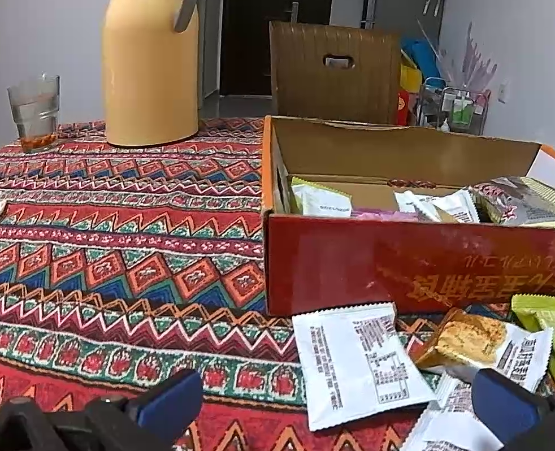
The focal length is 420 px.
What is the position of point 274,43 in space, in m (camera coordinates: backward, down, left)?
(-1.098, -0.504, 0.021)

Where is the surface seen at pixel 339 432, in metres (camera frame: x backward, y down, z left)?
(-0.180, 0.097, -0.027)

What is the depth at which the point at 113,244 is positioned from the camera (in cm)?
32.8

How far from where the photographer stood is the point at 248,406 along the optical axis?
0.195m

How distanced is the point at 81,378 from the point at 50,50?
3.038 m

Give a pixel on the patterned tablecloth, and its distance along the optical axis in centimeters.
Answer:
[131, 241], 33.3 centimeters

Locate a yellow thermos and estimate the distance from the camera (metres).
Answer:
[149,49], 0.506 metres

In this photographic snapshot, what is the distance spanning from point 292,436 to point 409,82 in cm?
263.5

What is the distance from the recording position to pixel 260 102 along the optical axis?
166.94 inches

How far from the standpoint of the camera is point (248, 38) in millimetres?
4485

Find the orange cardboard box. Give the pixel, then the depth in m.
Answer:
(458, 264), 0.237 m

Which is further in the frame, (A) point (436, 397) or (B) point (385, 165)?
(B) point (385, 165)

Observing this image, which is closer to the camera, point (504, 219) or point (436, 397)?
point (436, 397)

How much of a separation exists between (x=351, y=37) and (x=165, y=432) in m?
1.235

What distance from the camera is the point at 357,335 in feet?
0.745

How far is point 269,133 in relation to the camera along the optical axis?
1.164 ft

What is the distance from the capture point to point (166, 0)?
0.482 meters

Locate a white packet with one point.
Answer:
[361,366]

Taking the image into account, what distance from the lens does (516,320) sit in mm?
255

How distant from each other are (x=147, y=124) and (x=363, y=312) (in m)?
0.426

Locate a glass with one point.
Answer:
(34, 111)

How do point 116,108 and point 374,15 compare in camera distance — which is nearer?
point 116,108
